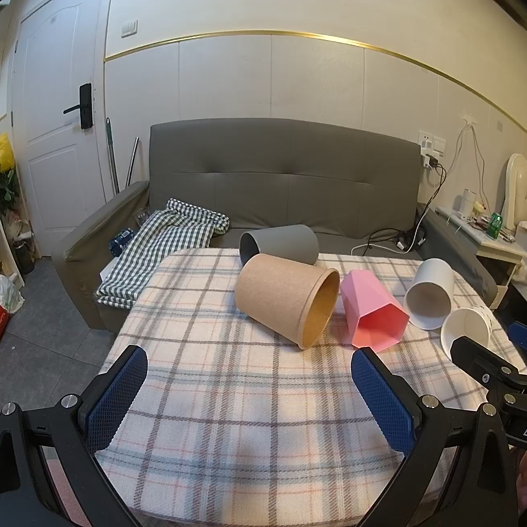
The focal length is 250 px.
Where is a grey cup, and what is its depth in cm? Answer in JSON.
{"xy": [281, 243], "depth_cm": 32.8}
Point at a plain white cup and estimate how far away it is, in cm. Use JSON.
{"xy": [429, 298], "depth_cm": 28.6}
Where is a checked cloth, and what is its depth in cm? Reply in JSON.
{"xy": [163, 247], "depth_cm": 74.8}
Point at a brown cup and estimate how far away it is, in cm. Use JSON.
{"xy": [285, 304], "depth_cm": 22.5}
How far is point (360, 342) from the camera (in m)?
0.254
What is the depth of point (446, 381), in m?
0.199
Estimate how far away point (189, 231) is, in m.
0.790
